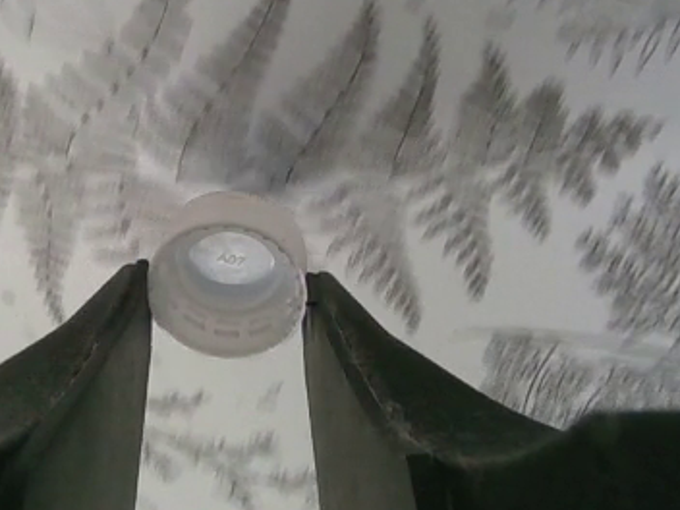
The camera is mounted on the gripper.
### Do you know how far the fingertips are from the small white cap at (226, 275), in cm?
1.8

